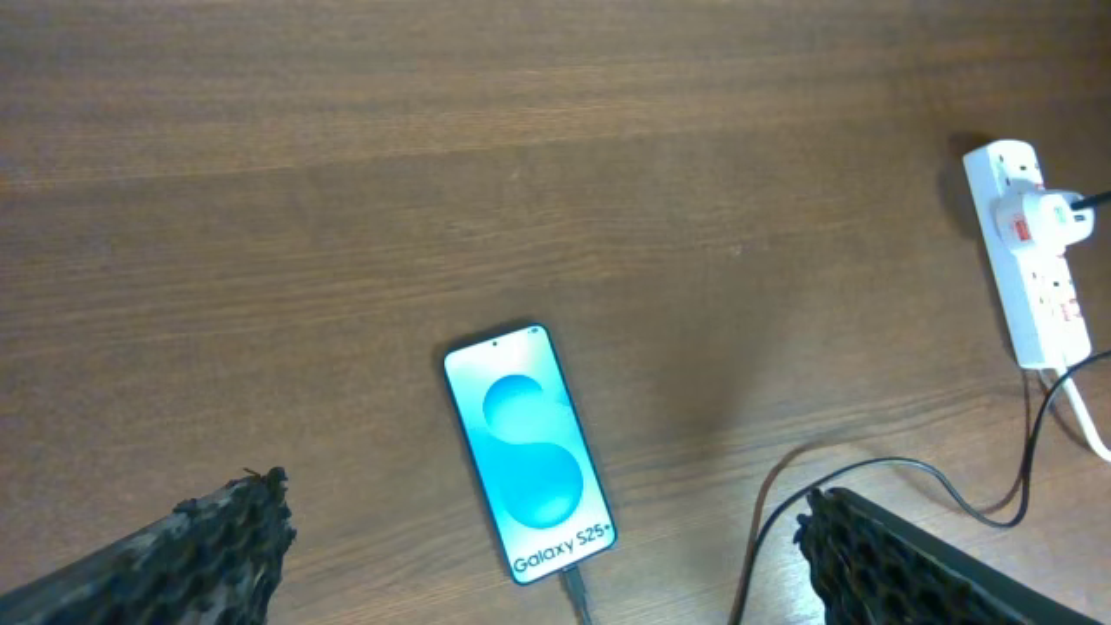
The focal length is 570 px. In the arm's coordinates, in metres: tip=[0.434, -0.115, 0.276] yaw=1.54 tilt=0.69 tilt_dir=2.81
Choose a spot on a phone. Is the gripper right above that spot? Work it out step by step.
Phone: pixel (523, 431)
Going straight down, the gripper lands at: (446, 449)
Offset right in the picture ≈ 0.050 m
Offset up in the picture ≈ 0.013 m
Picture right, in the arm's axes = (cos(yaw), sin(yaw)) = (cos(1.54), sin(1.54)) = (0.031, 1.000)
Picture up, in the arm's axes = (-sin(yaw), cos(yaw)) = (-1.000, 0.031)
Move = offset right × picture right + offset up × picture up = 0.050 × (0.031, 1.000) + 0.013 × (-1.000, 0.031) = (-0.011, 0.050) m
Goal = tip + move = (0.434, -0.115) + (-0.011, 0.050) = (0.423, -0.065) m
Distance to move = √((-0.011)² + 0.050²) = 0.051 m
Lined up (within 0.02 m)? 0.051 ≥ 0.02, so no
